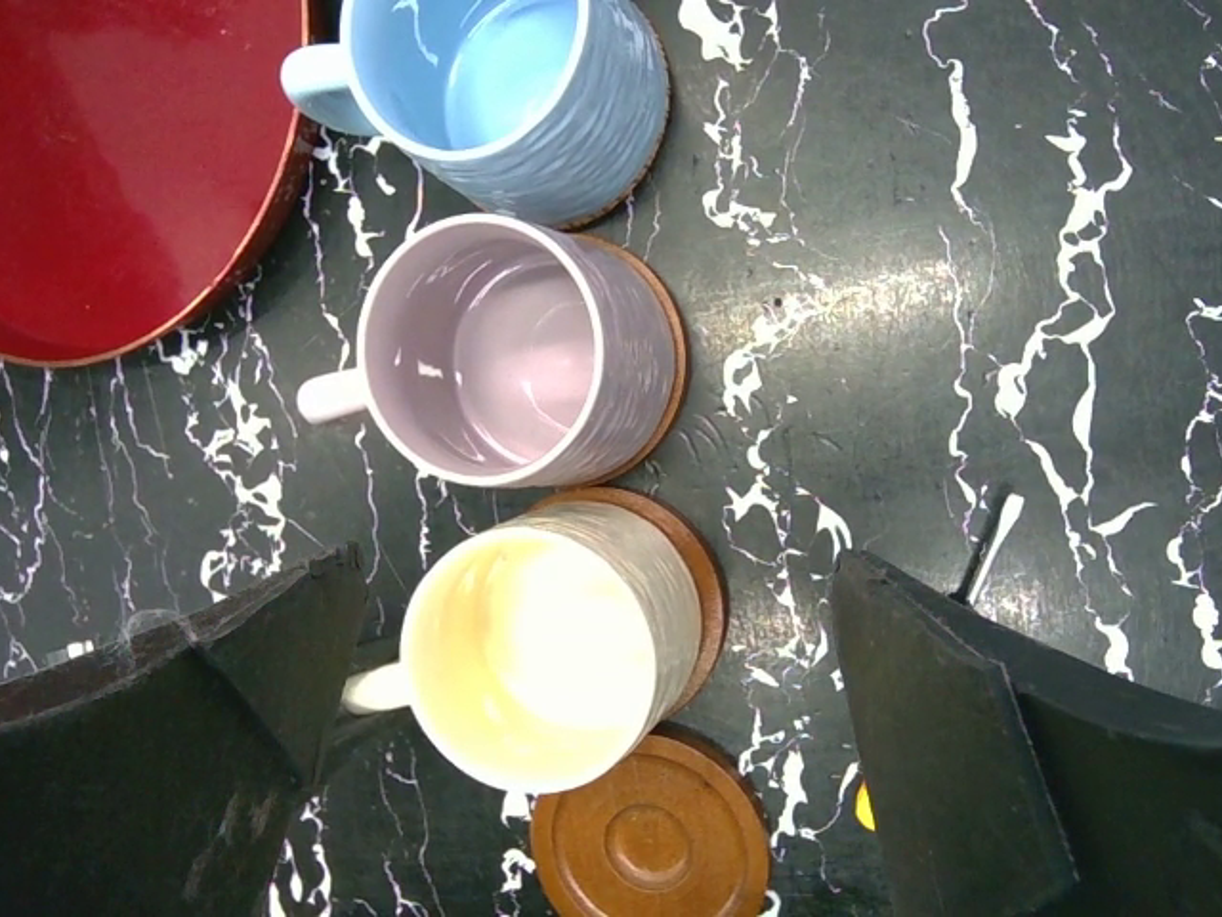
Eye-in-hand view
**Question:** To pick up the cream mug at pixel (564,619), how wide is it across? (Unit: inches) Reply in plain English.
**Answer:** Just about 3.7 inches.

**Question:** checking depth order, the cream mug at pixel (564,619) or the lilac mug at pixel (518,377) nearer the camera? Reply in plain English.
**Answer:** Closer: the cream mug

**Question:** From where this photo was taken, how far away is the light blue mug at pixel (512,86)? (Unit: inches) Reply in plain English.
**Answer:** Maybe 13.4 inches.

